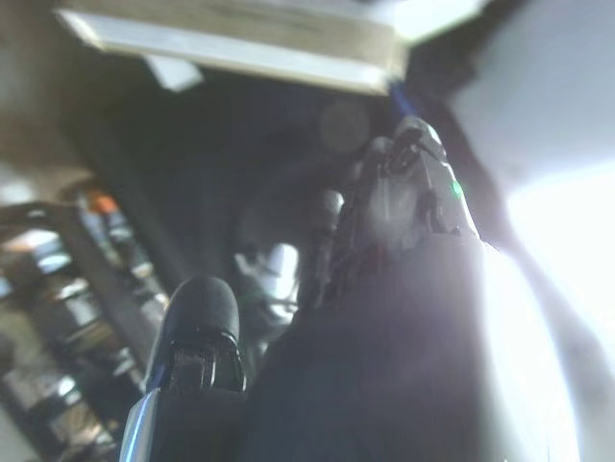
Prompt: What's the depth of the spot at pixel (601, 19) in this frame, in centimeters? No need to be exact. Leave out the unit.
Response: 22

